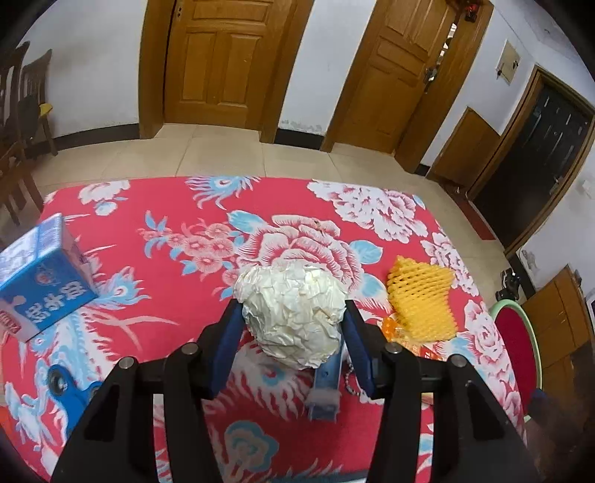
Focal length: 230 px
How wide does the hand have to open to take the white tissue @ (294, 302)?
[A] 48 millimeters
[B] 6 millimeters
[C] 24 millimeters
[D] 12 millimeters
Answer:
A
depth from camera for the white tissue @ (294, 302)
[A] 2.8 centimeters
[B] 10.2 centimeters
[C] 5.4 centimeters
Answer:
B
